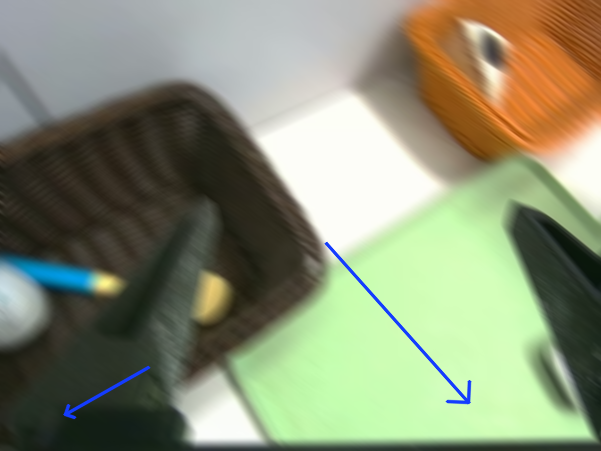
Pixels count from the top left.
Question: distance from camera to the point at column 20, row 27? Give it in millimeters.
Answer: approx. 237 mm

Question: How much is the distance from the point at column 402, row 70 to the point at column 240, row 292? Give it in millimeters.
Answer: approx. 340 mm

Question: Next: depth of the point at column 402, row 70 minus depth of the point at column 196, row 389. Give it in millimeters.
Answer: approx. 172 mm

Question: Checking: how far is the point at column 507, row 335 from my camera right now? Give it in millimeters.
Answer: approx. 351 mm

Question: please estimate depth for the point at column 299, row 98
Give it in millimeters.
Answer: approx. 430 mm

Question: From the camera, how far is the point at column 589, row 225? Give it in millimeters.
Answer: approx. 402 mm

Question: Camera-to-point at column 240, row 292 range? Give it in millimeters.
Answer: approx. 355 mm

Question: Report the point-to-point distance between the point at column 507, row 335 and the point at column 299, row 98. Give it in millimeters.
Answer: approx. 311 mm

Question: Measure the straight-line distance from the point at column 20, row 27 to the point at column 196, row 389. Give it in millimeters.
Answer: approx. 265 mm

